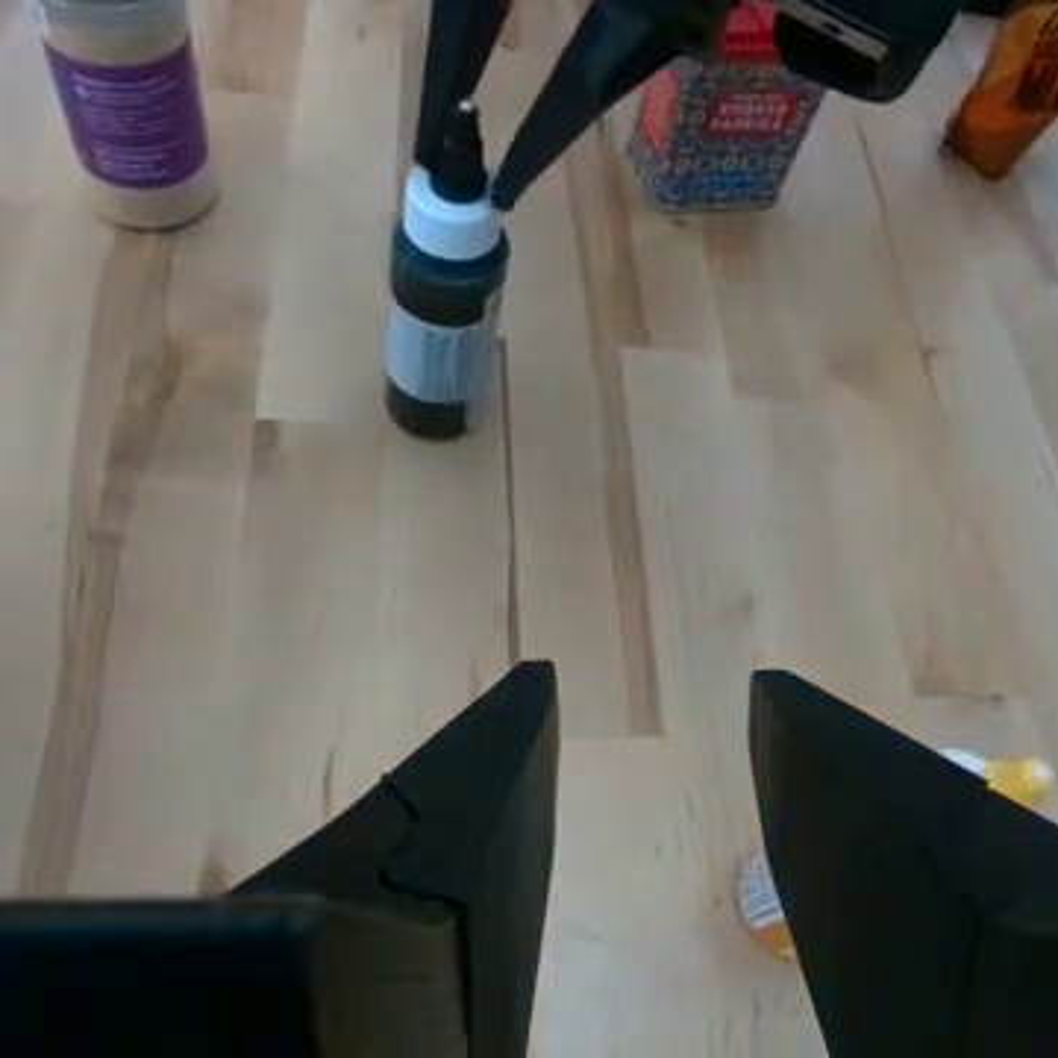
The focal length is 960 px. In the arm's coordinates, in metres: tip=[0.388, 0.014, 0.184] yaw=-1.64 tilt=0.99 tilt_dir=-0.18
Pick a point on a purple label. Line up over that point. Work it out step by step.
Purple label: at (133, 104)
Going straight down, the gripper lands at: (506, 995)
Error right in the picture ≈ -0.141 m
Error up in the picture ≈ 0.250 m
Picture right, in the arm's axes = (cos(yaw), sin(yaw)) = (cos(-1.64), sin(-1.64)) = (-0.069, -0.998)
Picture up, in the arm's axes = (-sin(yaw), cos(yaw)) = (0.998, -0.069)
Move = error right · picture right + error up · picture up = -0.141 · (-0.069, -0.998) + 0.250 · (0.998, -0.069) = (0.259, 0.123) m
Target = tip + move = (0.388, 0.014) + (0.259, 0.123) = (0.647, 0.137) m
Distance to move = √(0.259² + 0.123²) = 0.287 m
Lined up already (within 0.02 m)? 0.287 ≥ 0.02, so no
